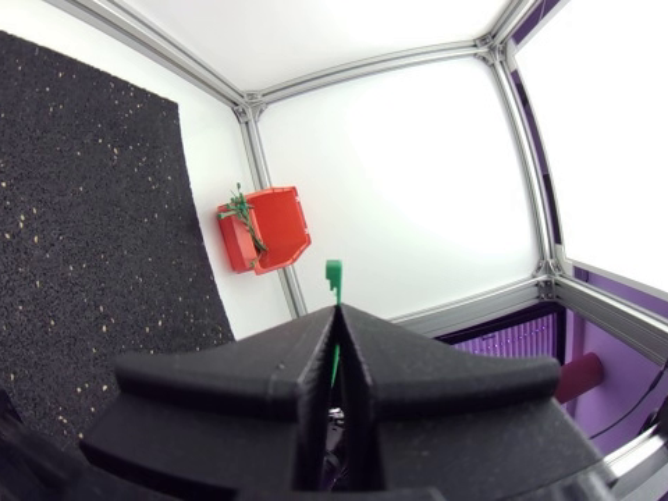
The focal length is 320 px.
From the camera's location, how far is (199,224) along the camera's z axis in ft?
1.586

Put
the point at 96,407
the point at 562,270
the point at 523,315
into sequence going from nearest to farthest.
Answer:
the point at 96,407, the point at 562,270, the point at 523,315

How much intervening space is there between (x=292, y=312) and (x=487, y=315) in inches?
21.95

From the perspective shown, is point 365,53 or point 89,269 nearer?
point 89,269

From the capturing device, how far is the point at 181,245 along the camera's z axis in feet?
1.381

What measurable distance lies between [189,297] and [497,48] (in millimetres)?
952

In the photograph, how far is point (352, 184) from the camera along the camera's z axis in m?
0.837

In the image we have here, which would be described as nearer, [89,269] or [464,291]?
[89,269]

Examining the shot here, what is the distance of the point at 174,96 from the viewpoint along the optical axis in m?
0.479

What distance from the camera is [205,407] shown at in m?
0.039

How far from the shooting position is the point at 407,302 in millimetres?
874

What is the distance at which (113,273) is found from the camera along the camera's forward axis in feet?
0.909

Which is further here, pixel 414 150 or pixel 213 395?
pixel 414 150

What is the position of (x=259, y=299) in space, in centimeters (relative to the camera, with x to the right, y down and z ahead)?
(-16.6, 11.2, 68.7)

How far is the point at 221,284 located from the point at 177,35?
0.467 metres

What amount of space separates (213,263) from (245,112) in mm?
476

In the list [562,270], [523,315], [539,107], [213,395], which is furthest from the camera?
[523,315]

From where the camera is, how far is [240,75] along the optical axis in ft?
2.198

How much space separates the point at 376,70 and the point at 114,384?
875 mm

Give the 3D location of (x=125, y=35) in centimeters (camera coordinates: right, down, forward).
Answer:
(-31.5, -31.3, 31.2)

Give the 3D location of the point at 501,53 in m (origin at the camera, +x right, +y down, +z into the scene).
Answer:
(0.487, -0.558, 0.685)

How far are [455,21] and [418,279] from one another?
70.2 cm

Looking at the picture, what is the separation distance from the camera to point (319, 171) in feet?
2.760
